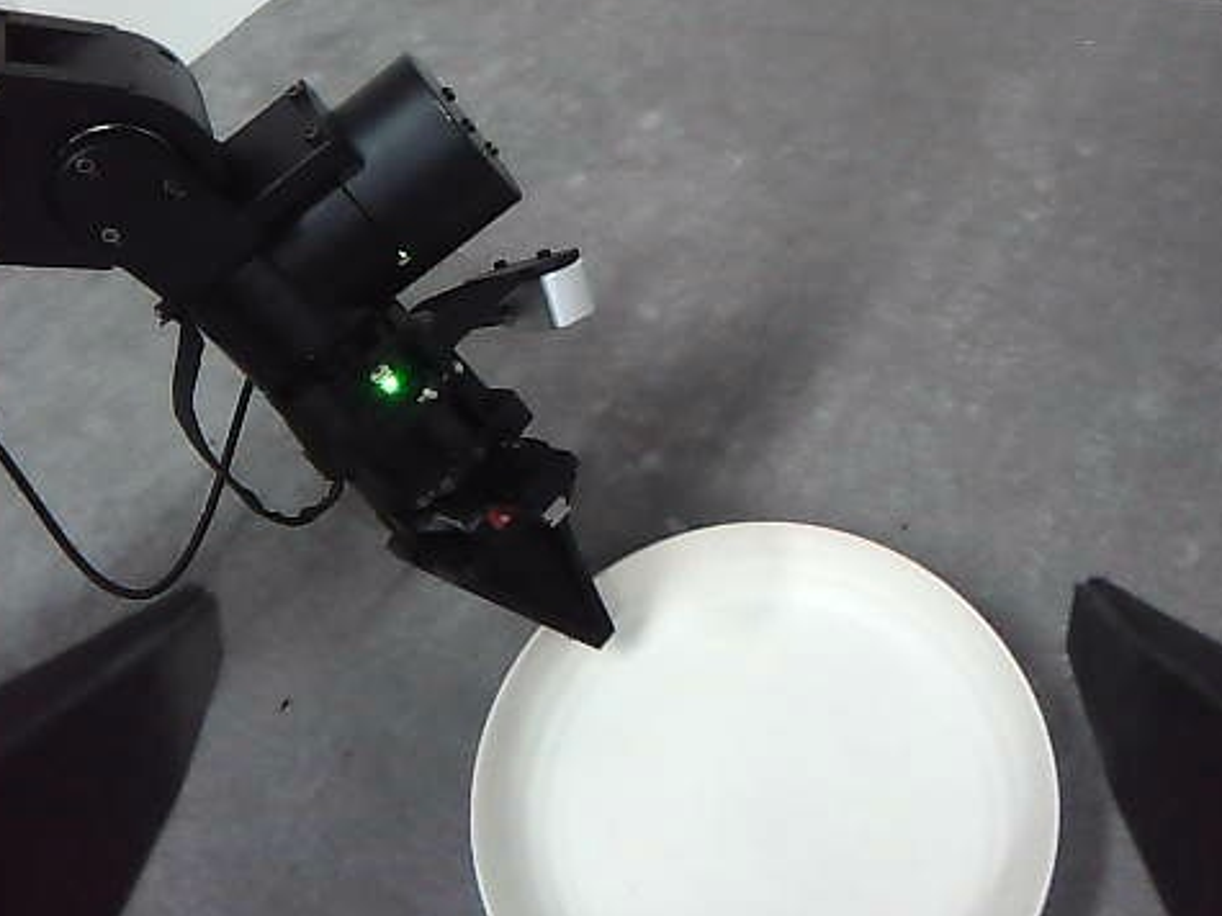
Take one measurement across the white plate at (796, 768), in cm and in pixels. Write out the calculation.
Real span ≈ 21.0 cm
Edges: (482, 743), (1048, 743)
Span in pixels = 1048 - 482 = 566 px
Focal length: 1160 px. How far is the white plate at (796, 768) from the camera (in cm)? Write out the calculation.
Depth = focal length · real span / span in pixels = 1160 · 21.0 / 566 = 43.0 cm
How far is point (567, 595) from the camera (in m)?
0.429
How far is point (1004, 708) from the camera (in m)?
0.420
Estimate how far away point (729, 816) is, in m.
0.429
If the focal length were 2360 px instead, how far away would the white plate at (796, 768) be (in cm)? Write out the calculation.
Depth = focal length · real span / span in pixels = 2360 · 21.0 / 566 = 87.6 cm
